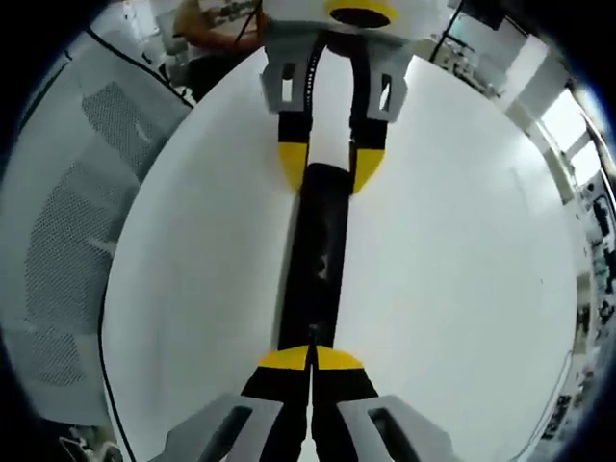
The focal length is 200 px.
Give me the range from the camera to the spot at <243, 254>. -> Approx. 6.0 inches
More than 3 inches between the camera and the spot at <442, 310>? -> Yes
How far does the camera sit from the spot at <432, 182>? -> Approx. 7.4 inches
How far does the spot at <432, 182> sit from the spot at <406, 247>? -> Approx. 3.6 inches
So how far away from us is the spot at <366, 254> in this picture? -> Approx. 6.3 inches
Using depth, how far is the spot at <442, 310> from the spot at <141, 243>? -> Approx. 11.3 inches
